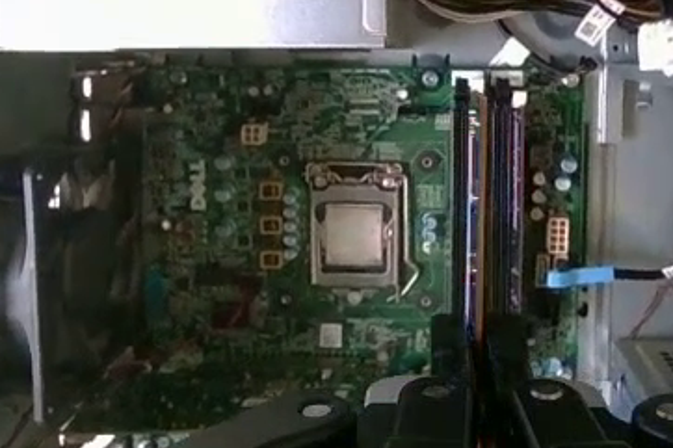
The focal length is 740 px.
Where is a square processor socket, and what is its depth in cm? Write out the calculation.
Pixel: (356, 199)
Opposite edges: (356, 164), (356, 287)
Size in the image = 287 - 164 = 123 px
True size: about 6.5 cm
Distance = focal length * true size / size in the image = 740 * 6.5 / 123 = 39.1 cm
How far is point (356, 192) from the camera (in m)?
0.382
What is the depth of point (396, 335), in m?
0.393
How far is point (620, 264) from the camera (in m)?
0.404
